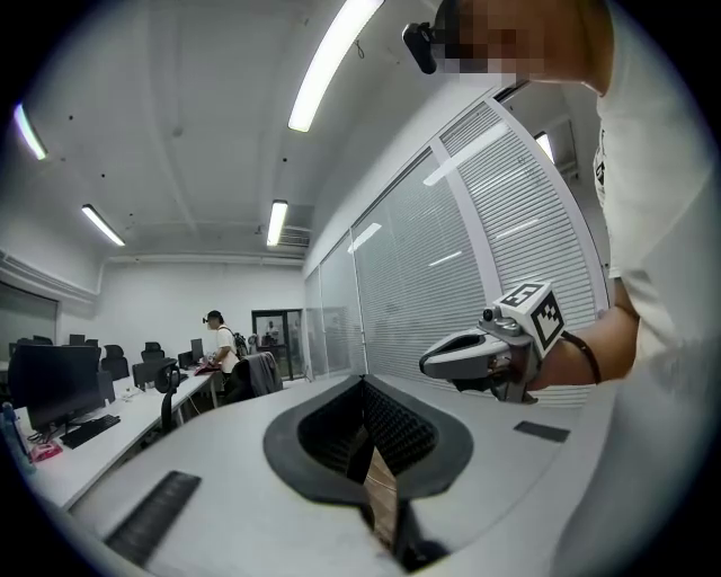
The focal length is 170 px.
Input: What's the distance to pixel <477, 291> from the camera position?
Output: 837 millimetres
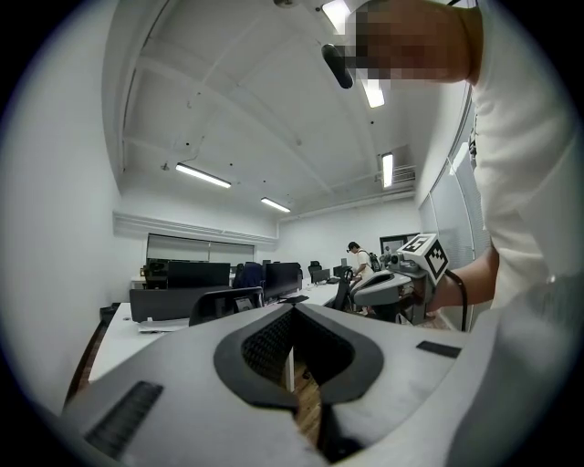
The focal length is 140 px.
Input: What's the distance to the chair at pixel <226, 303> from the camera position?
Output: 501 millimetres
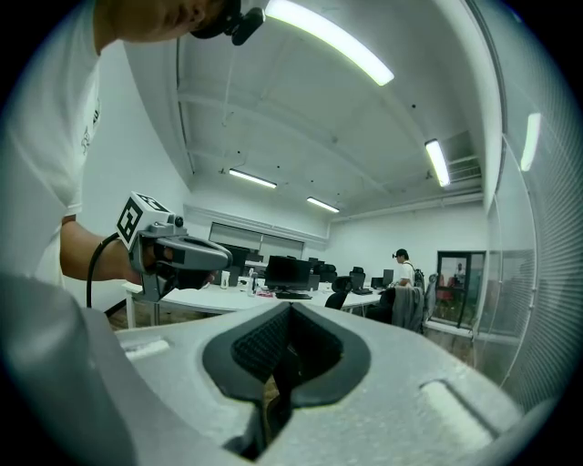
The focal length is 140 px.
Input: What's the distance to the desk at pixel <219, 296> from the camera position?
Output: 1237 millimetres
